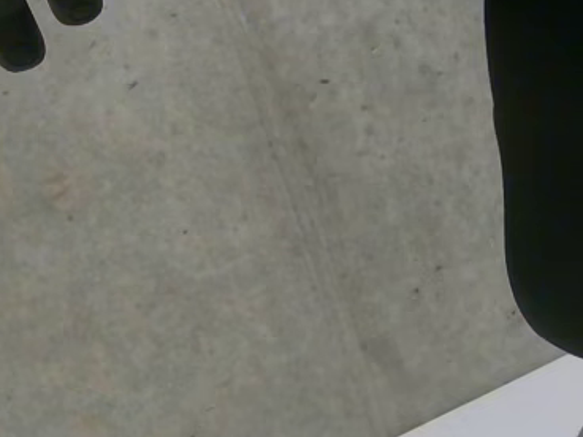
Query: I'd like to know which is nearer the camera: the spot at (26, 331) or the spot at (409, 315).
Result: the spot at (26, 331)
Query: What's the length of the vector from the spot at (113, 129) to the spot at (108, 352)?
Result: 9.5 inches
Query: please estimate depth for the spot at (141, 350)
Result: 26.5 inches
Query: Along the viewing direction, how far away is the spot at (400, 330)?
Result: 29.5 inches
Query: 18 inches — is the spot at (108, 352) closer than that to the camera?
Result: no
